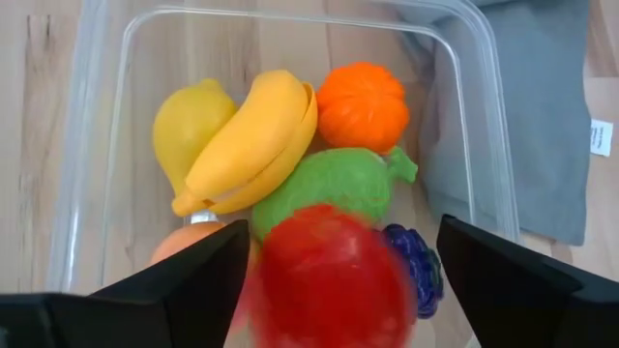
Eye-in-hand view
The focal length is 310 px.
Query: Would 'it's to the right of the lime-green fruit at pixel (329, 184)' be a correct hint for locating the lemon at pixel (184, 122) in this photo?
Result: No.
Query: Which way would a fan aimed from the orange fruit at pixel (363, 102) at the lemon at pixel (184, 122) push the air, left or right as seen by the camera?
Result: Left.
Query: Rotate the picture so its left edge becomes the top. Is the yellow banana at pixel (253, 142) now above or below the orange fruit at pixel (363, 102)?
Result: Above.
